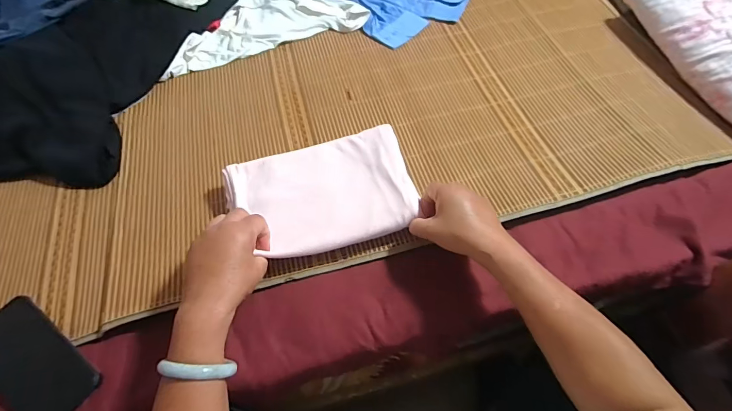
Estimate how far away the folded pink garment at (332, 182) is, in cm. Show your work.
Endpoints: (227, 207), (403, 161)
Real size ≈ 25.0 cm
Size in the image = √((403 − 227)² + (207 − 161)²) = 182 px
Focal length ≈ 390 px
Distance from the camera = focal length × real size ÷ size in the image = 390 × 25.0 ÷ 182 = 53.6 cm
